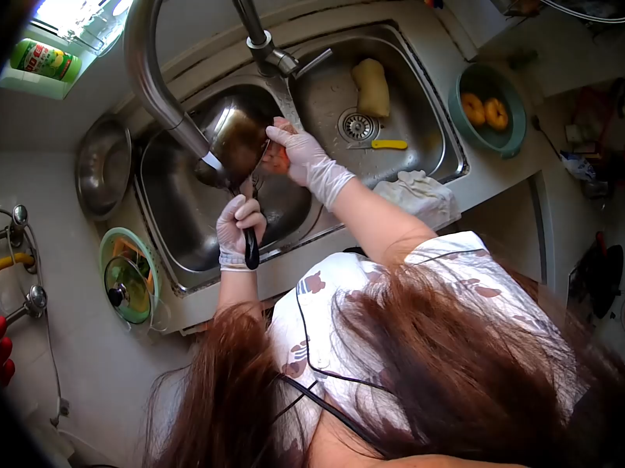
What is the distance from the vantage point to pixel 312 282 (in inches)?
12.16

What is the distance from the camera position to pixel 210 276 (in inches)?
21.60

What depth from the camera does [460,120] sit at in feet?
1.266

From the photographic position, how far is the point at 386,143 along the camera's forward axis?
602 mm

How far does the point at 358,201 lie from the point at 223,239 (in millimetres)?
222

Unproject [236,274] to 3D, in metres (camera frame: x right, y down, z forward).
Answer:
(-0.128, 0.067, 0.386)

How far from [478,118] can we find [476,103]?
0.039 metres

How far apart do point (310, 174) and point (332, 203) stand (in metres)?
0.055

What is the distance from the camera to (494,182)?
441 mm

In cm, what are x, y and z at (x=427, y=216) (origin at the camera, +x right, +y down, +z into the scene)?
(24.3, -3.7, 46.6)

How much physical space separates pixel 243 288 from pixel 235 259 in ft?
0.166

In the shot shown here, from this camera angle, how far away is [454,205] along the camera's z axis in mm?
453

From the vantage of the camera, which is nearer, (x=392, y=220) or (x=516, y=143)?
(x=392, y=220)

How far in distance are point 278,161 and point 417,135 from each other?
41.9 cm

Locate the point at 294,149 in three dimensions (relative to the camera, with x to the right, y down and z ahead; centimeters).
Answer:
(-2.8, -12.9, 35.0)

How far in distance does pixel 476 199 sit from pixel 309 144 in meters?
0.403

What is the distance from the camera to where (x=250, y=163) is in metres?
0.362

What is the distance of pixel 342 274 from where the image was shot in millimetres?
295

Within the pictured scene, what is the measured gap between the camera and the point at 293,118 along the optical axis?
1.520ft
